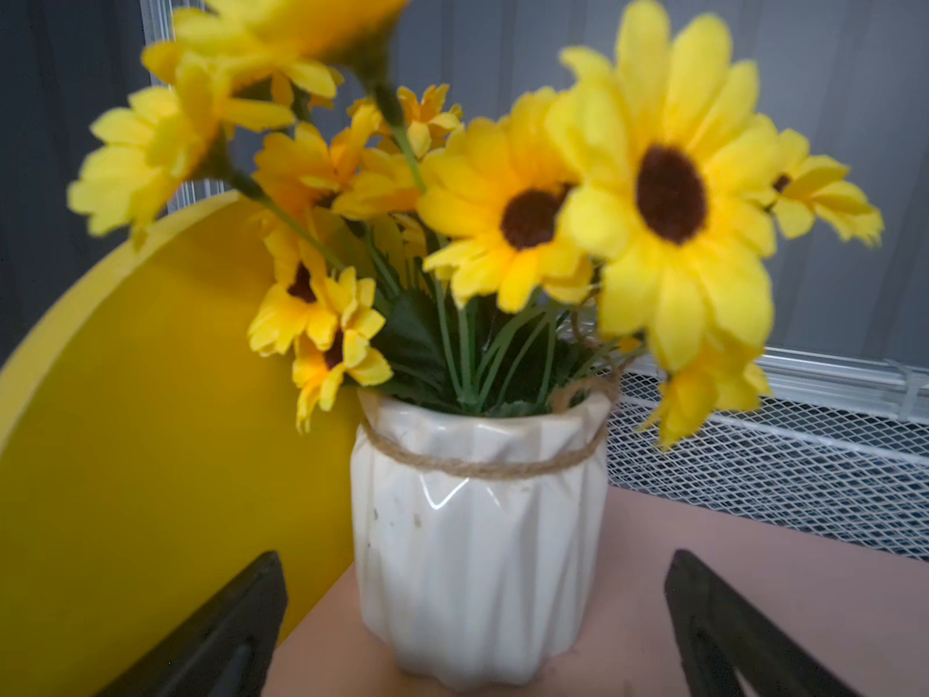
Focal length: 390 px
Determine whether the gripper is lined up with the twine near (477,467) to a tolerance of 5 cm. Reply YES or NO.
YES
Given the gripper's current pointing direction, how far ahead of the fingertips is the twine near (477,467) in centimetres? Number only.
1.2
